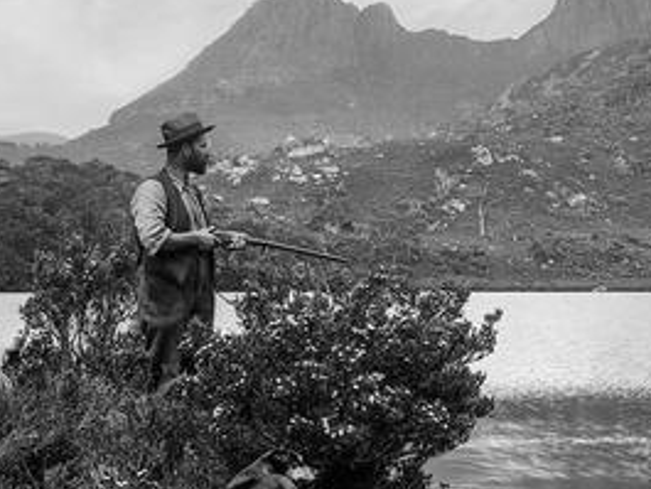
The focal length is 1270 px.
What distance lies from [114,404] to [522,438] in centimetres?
1654

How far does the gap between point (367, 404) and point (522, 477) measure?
953 centimetres

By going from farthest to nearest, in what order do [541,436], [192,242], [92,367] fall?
1. [541,436]
2. [92,367]
3. [192,242]

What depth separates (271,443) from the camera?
15120 millimetres

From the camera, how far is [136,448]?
50.8ft

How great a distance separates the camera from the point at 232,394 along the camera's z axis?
51.7 feet

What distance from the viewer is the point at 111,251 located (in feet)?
61.5

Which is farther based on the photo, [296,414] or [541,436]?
[541,436]

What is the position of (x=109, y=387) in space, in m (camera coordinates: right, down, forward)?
(-2.73, 1.82, 16.41)

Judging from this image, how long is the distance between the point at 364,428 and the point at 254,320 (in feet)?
7.50

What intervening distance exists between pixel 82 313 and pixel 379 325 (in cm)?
425

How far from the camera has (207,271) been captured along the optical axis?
16.0 m

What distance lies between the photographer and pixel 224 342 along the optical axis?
16053 millimetres

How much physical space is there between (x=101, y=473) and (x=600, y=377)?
119 feet

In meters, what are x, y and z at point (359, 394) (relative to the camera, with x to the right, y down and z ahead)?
(0.43, 1.86, 15.67)

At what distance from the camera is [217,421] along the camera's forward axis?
51.0 ft

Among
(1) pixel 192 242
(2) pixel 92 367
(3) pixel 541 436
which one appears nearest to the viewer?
(1) pixel 192 242

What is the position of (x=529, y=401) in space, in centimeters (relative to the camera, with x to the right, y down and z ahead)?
(650, 502, 3984)

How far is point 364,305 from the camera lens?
17.0 meters

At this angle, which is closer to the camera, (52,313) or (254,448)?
(254,448)

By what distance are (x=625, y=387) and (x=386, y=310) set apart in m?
28.8

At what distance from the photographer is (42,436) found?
48.5ft
